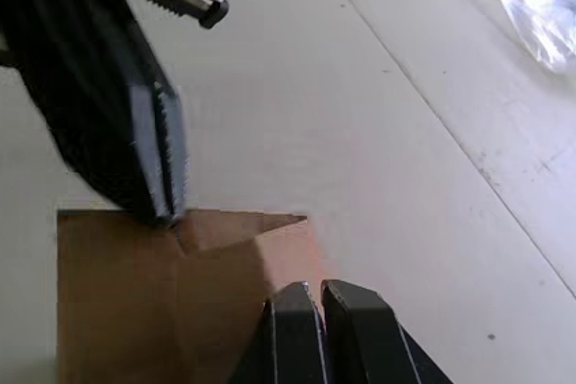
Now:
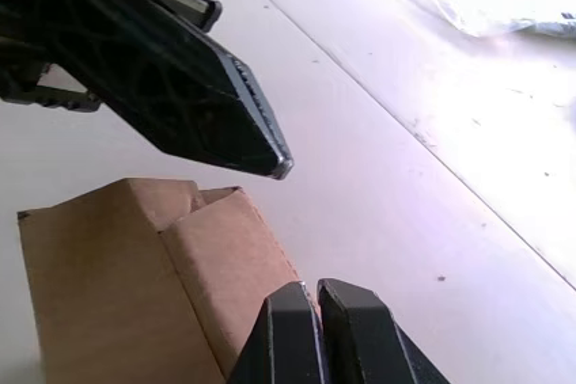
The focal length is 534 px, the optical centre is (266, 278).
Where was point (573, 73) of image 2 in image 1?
out of view
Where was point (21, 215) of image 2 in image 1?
[61, 213]
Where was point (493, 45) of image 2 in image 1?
[572, 85]
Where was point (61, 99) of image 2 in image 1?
moved
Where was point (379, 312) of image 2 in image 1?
on the gripper
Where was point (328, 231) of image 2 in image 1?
[378, 262]
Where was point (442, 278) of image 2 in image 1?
[492, 337]
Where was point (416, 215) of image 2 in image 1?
[472, 259]
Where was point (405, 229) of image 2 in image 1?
[459, 274]
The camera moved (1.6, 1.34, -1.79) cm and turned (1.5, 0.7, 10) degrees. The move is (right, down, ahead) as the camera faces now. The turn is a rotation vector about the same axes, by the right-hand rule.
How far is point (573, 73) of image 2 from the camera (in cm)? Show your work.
In image 1: out of view, so can't triangulate
Depth ~ 40.4 cm
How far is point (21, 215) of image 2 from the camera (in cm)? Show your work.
In image 1: (61, 213)
Lens distortion: small
Corrected for the turn = (61, 213) rotated by (-1.5, -0.7, -10) degrees = (47, 264)
Disparity in y = 264 - 215 = 49 px
Pixels from centre = 264 - 278 = -14 px
Depth = (focal length * move down - pixels from centre * move ahead) / disparity = (534 * 1.34 - (-14) * (-1.79)) / 49 = (715.56 - 25.06) / 49 = 690.5 / 49 = 14.1 cm
